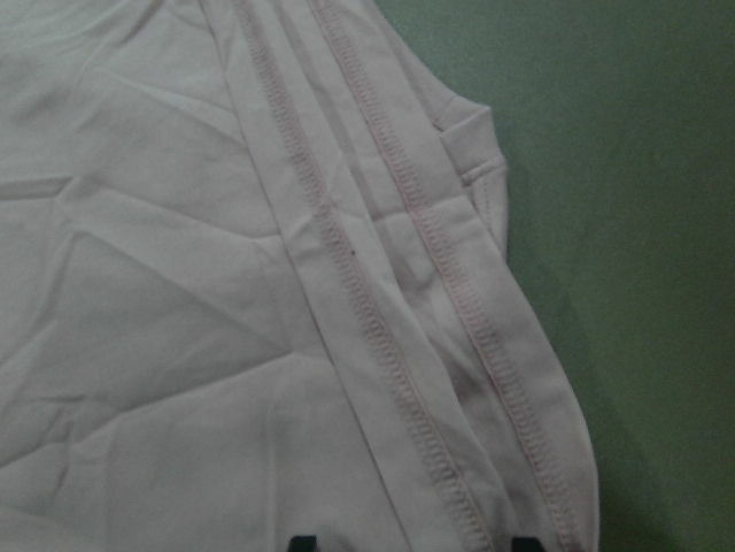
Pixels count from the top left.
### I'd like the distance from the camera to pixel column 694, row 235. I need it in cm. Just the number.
16.9

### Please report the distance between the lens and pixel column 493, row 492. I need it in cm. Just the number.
15.3

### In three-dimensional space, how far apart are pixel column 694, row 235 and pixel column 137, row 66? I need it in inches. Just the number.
8.2

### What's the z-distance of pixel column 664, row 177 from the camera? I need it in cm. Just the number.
17.5

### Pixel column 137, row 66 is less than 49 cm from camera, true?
yes

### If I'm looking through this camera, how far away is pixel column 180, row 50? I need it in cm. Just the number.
20.6

